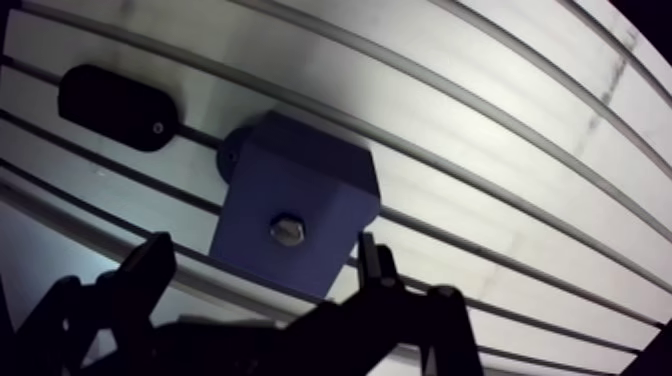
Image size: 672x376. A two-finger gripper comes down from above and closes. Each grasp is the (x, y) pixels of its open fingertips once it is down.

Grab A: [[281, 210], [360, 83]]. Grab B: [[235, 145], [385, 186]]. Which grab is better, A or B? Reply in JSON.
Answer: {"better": "B", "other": "finger_hits_object"}

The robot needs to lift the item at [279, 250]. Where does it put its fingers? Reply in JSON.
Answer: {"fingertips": [[221, 175], [359, 230]]}

